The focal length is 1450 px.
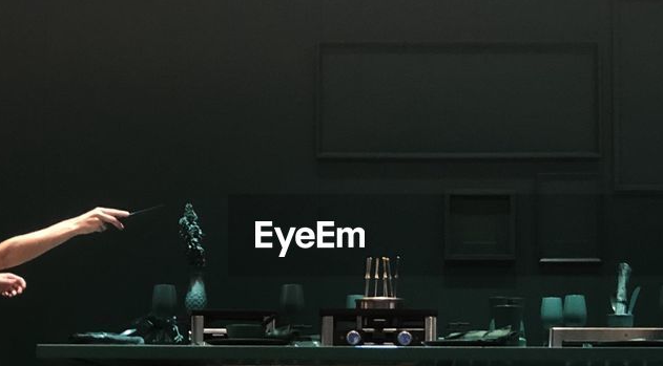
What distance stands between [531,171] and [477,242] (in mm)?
341

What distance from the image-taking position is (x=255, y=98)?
5.57 meters

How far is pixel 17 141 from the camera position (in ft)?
18.3

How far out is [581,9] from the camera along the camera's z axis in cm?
553

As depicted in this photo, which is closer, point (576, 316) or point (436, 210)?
point (576, 316)

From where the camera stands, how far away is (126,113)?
5594mm

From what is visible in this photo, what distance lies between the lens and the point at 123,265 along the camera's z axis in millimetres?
5531

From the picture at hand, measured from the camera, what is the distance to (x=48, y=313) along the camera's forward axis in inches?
217

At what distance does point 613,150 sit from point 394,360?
178 cm

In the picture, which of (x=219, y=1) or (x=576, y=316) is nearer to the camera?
(x=576, y=316)

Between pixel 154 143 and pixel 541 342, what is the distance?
65.1 inches

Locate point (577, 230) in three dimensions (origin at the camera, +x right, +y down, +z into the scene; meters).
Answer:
(0.92, 0.18, 5.40)

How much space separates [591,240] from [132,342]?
1.89 m

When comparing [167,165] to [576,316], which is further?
[167,165]

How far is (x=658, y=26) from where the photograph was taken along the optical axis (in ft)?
18.0

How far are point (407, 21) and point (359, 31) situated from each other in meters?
0.19

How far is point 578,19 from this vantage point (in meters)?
5.52

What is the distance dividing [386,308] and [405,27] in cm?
160

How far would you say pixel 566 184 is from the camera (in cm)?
543

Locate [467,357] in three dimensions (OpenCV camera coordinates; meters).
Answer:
(0.37, 0.47, 3.92)

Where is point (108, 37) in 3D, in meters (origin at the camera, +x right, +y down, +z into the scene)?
(-0.85, -0.56, 5.64)
